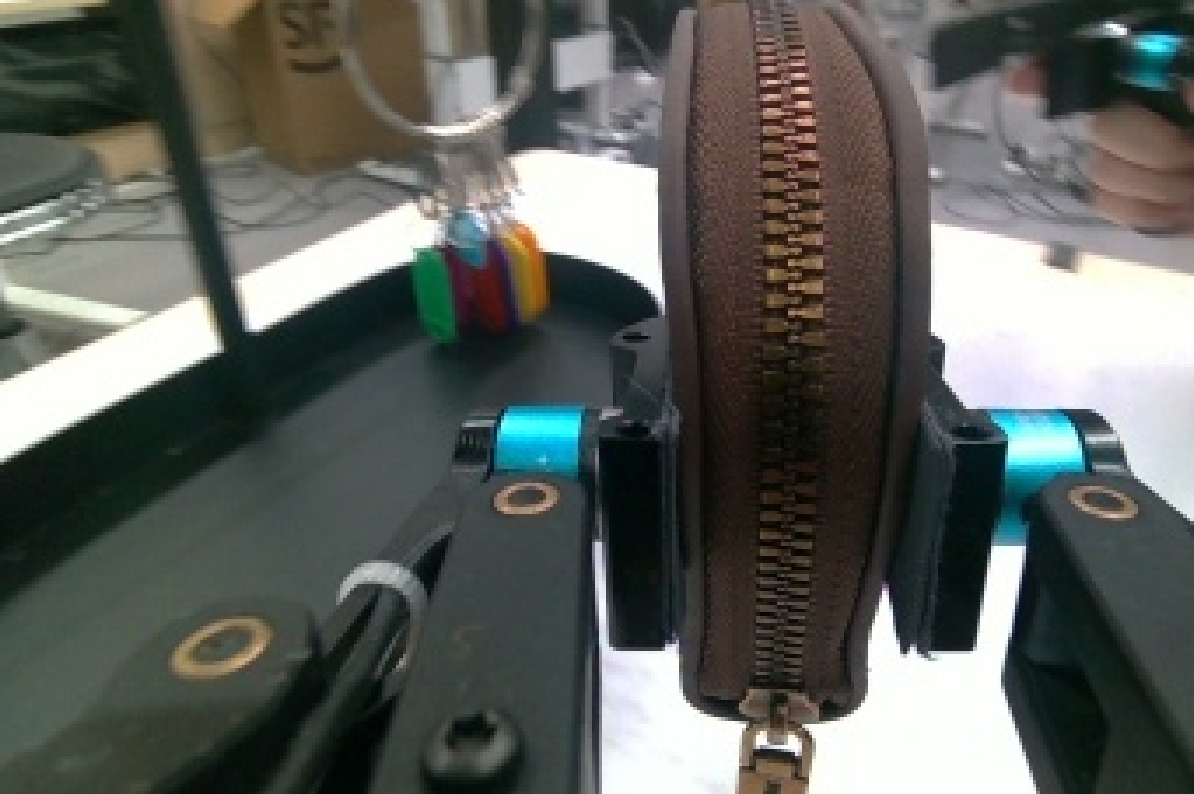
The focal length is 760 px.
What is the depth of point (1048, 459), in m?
0.083
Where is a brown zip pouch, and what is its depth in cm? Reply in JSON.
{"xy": [793, 190], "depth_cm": 7.9}
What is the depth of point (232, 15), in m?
2.166
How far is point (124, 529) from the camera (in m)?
0.258
